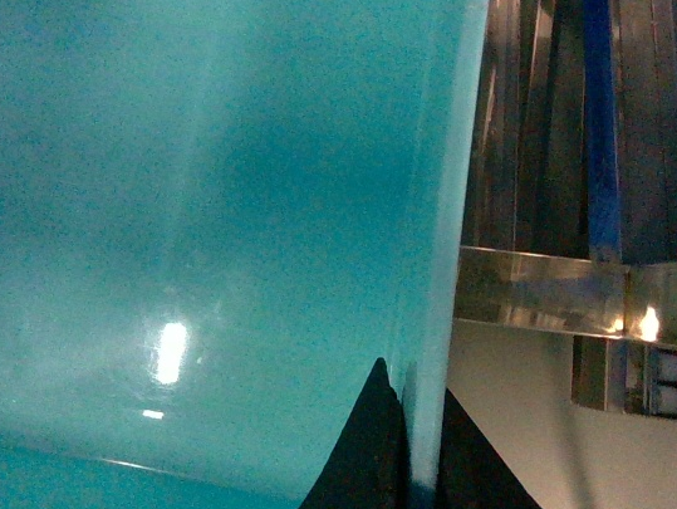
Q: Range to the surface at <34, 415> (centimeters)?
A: 18.2 centimeters
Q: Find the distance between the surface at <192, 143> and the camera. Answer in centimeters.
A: 19.0 centimeters
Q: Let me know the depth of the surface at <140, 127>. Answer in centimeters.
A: 19.4 centimeters
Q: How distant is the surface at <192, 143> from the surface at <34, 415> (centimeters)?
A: 11.2 centimeters
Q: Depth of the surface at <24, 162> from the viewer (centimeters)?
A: 20.0 centimeters
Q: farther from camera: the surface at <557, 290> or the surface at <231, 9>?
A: The surface at <557, 290>
